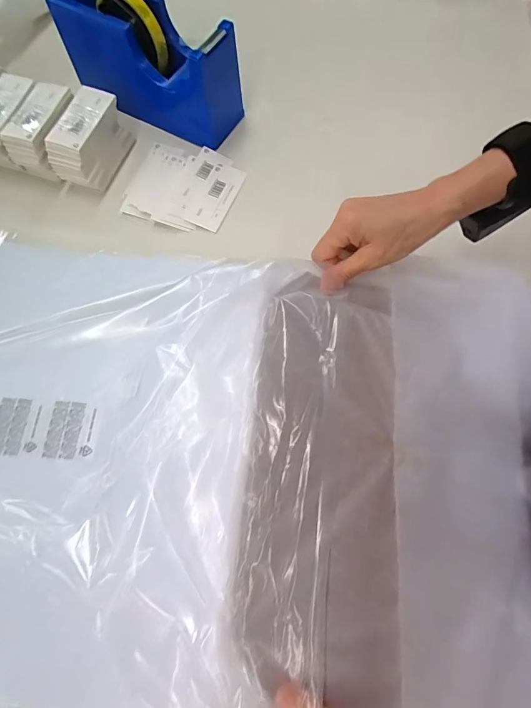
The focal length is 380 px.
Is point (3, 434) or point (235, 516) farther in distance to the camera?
point (3, 434)

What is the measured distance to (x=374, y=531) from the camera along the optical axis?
261mm

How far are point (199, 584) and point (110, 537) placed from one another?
8.7 centimetres

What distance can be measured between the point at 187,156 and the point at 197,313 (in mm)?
225

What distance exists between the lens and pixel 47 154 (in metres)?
0.412

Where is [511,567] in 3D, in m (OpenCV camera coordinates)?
(0.179, 0.156, 0.273)

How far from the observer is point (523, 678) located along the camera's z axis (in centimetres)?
25.2

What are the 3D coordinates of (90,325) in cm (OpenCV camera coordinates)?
(-17.0, -2.7, 36.4)

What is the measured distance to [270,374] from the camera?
27.6 cm

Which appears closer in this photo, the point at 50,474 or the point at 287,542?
the point at 287,542

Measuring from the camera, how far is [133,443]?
1.075ft

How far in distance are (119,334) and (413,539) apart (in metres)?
0.301

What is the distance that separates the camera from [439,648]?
24.7 centimetres

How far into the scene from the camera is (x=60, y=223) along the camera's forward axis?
42.7 cm

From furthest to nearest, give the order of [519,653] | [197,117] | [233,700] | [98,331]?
[197,117] → [98,331] → [519,653] → [233,700]

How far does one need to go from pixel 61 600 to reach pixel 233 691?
0.486ft

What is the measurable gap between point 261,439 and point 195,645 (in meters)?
0.137

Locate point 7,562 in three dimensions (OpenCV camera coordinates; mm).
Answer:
(-204, 165, 298)

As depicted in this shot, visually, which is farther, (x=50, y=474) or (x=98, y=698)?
(x=50, y=474)

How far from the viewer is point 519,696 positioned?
24.8cm

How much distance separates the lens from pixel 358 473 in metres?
0.271

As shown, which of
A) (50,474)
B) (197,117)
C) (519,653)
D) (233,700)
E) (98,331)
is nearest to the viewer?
(233,700)

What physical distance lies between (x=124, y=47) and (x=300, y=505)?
0.504 metres
